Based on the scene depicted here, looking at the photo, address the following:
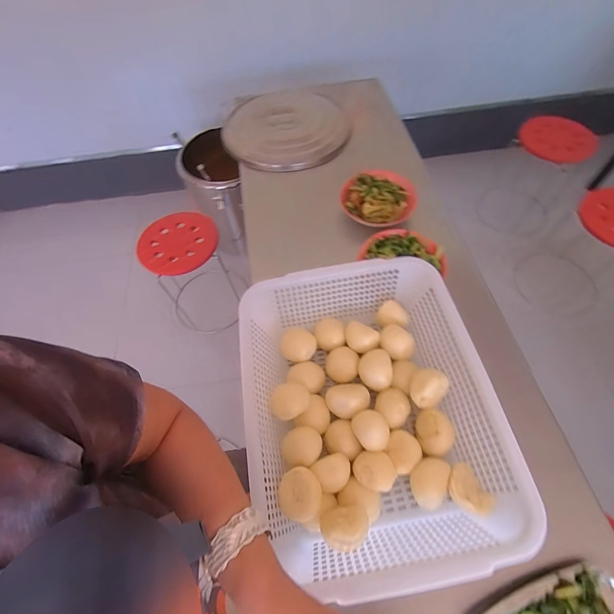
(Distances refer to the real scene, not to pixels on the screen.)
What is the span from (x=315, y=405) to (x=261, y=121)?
0.901 metres

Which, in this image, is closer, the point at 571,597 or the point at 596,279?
the point at 571,597

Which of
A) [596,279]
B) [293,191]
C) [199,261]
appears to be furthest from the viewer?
[596,279]

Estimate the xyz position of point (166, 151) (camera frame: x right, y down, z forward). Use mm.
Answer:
(-758, -838, 1765)

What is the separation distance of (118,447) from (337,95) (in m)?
1.438

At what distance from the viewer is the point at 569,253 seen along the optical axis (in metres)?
1.445

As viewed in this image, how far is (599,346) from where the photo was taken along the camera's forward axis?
136.5 cm

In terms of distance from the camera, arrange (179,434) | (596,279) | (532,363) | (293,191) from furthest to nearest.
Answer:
(532,363), (596,279), (293,191), (179,434)

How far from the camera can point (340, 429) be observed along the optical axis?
0.556m

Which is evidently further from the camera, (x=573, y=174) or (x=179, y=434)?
(x=573, y=174)

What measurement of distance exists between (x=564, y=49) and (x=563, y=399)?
1706 mm

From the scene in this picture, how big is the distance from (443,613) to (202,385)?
1.123m

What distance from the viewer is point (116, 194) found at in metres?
1.939

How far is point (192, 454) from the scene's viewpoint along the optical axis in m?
0.311

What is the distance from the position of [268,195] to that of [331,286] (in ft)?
1.912

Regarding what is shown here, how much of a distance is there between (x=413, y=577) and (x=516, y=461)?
204mm

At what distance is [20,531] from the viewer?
0.475 ft

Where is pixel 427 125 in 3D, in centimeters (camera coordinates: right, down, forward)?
(68.3, -103.0, 183.9)

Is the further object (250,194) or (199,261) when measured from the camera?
(199,261)

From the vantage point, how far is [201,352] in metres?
1.434

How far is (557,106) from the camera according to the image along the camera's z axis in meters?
1.774

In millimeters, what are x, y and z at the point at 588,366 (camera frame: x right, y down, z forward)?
(1233, 262, 1378)

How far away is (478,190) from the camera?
1.862 meters
